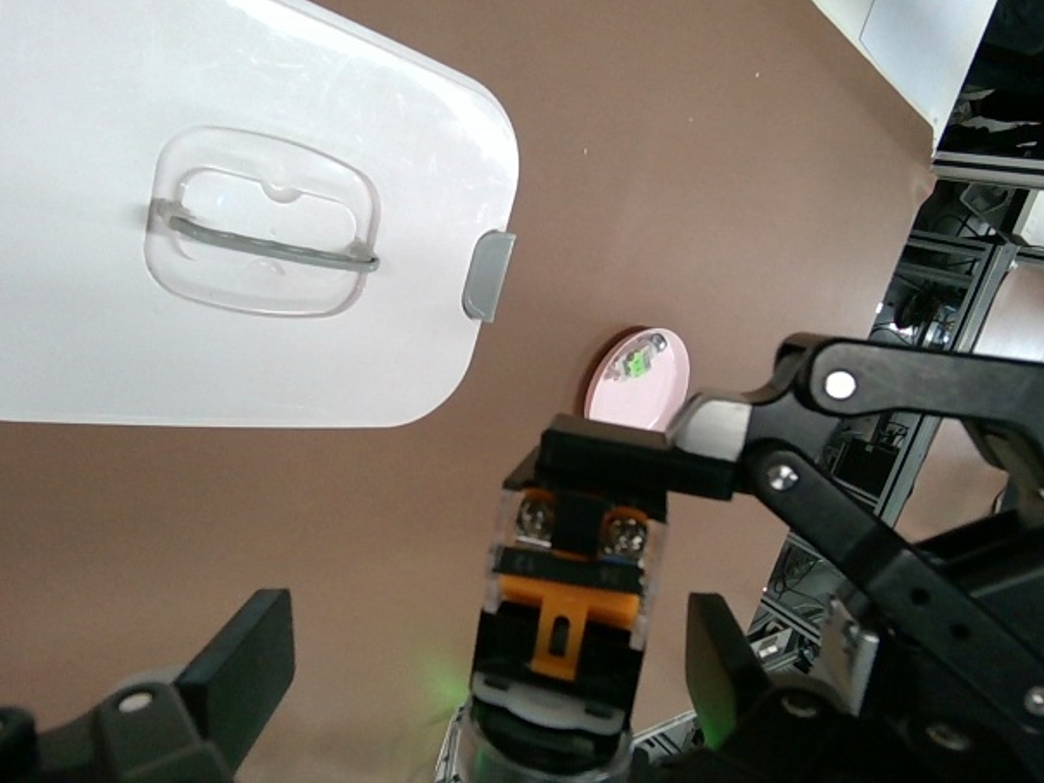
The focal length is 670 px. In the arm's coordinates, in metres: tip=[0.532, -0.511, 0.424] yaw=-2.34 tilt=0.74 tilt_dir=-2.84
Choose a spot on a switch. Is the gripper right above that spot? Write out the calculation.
Switch: pixel (569, 600)
Where the gripper would land: (192, 337)
Error right in the picture ~ 0.041 m
Error up in the picture ~ -0.026 m
Picture right, in the arm's axes = (cos(yaw), sin(yaw)) = (cos(-2.34), sin(-2.34)) = (-0.696, -0.718)
Picture up, in the arm's axes = (-sin(yaw), cos(yaw)) = (0.718, -0.696)
Move = error right * picture right + error up * picture up = 0.041 * (-0.696, -0.718) + (-0.026) * (0.718, -0.696) = (-0.047, -0.011) m
Target = tip + move = (0.532, -0.511) + (-0.047, -0.011) = (0.485, -0.522) m
Length of the move = sqrt((-0.047)**2 + (-0.011)**2) = 0.048 m
Lined up (within 0.02 m)? 0.048 >= 0.02, so no
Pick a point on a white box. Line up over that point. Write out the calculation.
White box: pixel (234, 215)
Where the gripper would land: (192, 337)
Error right in the picture ~ 0.033 m
Error up in the picture ~ 0.061 m
Picture right, in the arm's axes = (cos(yaw), sin(yaw)) = (cos(-2.34), sin(-2.34)) = (-0.696, -0.718)
Picture up, in the arm's axes = (-sin(yaw), cos(yaw)) = (0.718, -0.696)
Move = error right * picture right + error up * picture up = 0.033 * (-0.696, -0.718) + 0.061 * (0.718, -0.696) = (0.021, -0.066) m
Target = tip + move = (0.532, -0.511) + (0.021, -0.066) = (0.553, -0.577) m
Length of the move = sqrt(0.021**2 + (-0.066)**2) = 0.069 m
Lined up before the move (within 0.02 m)? 0.069 >= 0.02, so no
